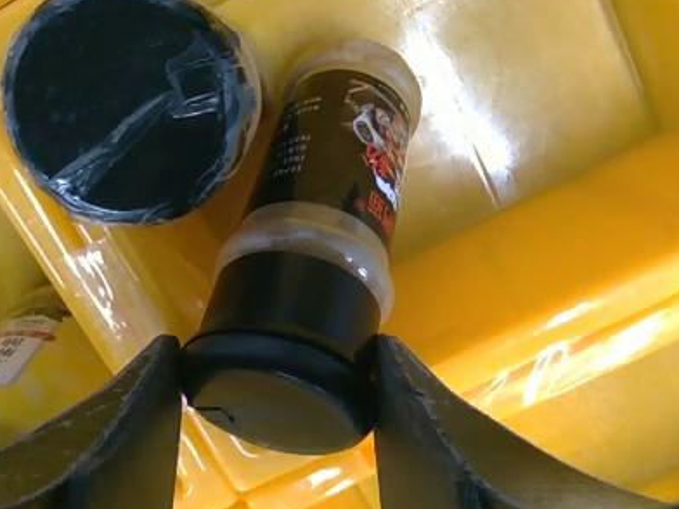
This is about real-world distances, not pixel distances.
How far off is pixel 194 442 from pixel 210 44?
0.305 feet

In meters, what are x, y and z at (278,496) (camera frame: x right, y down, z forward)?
(-0.015, 0.058, 0.162)

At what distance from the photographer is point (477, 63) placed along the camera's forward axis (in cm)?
21.3

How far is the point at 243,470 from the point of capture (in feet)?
0.523

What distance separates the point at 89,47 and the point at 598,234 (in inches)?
5.16

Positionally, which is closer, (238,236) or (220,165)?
(220,165)

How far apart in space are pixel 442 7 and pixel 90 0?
131mm

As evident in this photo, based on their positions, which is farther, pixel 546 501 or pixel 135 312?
pixel 135 312

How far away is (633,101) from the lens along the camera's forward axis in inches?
8.62

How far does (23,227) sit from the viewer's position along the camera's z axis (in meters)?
0.141

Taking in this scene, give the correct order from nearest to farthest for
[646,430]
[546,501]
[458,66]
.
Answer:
[546,501] < [458,66] < [646,430]

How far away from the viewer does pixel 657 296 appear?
0.155m

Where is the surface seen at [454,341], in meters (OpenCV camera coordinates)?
(0.027, 0.021, 0.162)

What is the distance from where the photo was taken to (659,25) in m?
0.198

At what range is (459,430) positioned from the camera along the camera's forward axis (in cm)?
9.3

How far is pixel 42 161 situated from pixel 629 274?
12.4 cm

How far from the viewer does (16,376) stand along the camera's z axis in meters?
0.149

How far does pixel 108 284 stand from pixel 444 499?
0.093m

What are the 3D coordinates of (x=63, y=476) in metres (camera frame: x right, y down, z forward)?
(-0.031, 0.025, 0.073)

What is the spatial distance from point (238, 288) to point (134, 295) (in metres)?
0.028

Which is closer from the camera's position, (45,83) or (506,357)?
(45,83)

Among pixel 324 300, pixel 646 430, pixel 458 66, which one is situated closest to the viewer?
pixel 324 300

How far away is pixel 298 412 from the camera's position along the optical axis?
0.428 feet
